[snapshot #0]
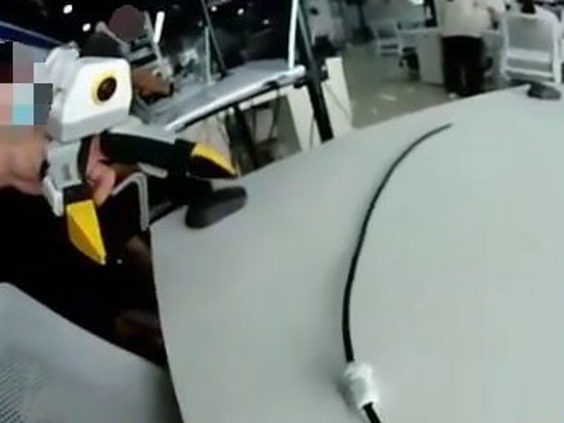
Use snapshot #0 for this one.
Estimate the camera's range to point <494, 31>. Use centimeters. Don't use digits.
two hundred forty-six centimetres

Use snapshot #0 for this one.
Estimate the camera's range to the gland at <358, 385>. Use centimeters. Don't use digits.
twenty centimetres

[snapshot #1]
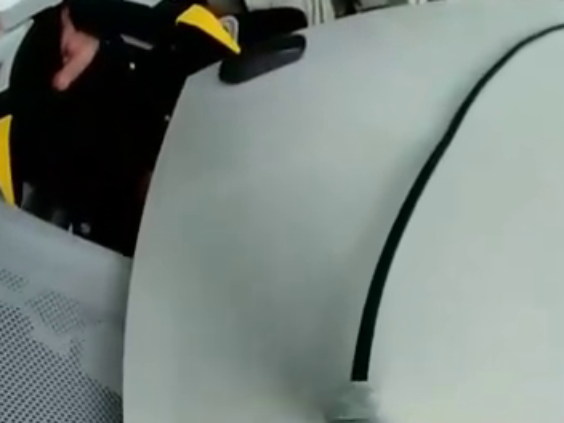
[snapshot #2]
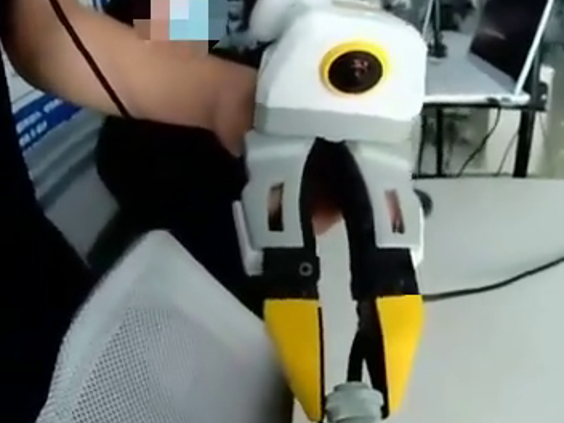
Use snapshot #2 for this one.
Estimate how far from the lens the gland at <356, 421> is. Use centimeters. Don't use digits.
nine centimetres

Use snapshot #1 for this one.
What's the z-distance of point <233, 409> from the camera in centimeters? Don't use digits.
thirteen centimetres

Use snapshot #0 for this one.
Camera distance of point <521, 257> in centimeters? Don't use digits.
twenty-six centimetres

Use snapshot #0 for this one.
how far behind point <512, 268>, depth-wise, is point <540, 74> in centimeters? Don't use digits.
one hundred sixty-six centimetres

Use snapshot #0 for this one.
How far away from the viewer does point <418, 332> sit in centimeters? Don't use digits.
twenty-three centimetres

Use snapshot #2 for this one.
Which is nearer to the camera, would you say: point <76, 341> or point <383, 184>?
point <383, 184>

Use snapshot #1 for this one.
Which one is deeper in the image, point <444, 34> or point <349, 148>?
point <444, 34>

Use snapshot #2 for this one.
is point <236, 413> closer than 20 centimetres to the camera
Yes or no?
no

